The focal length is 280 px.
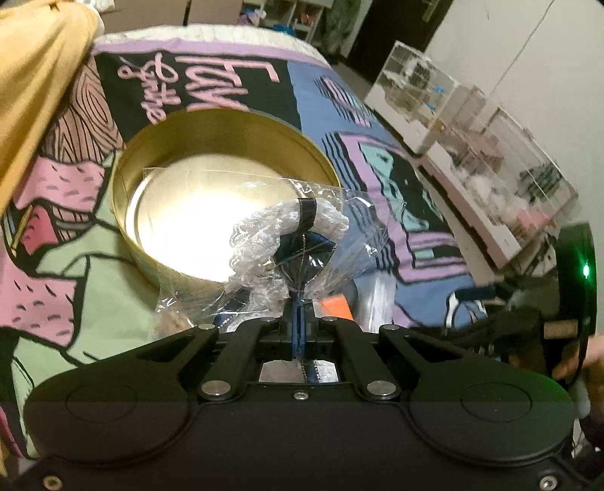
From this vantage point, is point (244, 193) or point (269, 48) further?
point (269, 48)

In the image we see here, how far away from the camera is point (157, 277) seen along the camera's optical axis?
0.837 ft

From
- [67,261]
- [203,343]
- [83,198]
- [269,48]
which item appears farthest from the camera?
[269,48]

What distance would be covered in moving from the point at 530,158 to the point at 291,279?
1754 mm

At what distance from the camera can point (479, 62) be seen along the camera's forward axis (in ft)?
4.898

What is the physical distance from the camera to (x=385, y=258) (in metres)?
0.401

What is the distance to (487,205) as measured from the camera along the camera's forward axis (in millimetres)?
1311

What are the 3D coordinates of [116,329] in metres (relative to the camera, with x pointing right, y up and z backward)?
(-0.196, -0.098, -0.241)

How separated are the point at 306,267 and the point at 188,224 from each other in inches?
10.15

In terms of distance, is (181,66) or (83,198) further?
(181,66)

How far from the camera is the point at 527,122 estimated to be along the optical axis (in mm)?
1339

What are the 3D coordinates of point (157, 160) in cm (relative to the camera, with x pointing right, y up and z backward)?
(-20.9, 11.2, -36.3)

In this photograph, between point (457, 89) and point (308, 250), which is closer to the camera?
point (308, 250)

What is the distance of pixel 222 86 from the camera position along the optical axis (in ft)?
1.738

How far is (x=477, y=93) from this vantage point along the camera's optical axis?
126.8 centimetres

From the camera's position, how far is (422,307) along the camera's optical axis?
1.253ft

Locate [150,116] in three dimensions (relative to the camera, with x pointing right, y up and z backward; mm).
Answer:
(-265, 214, -414)

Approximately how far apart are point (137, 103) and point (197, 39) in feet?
1.247

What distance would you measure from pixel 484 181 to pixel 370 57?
6.269 feet

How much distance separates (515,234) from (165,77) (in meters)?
1.656

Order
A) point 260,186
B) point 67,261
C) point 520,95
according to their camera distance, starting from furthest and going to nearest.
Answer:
point 520,95 → point 260,186 → point 67,261

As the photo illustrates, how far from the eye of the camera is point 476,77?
1.571m

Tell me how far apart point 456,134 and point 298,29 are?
1.821 metres
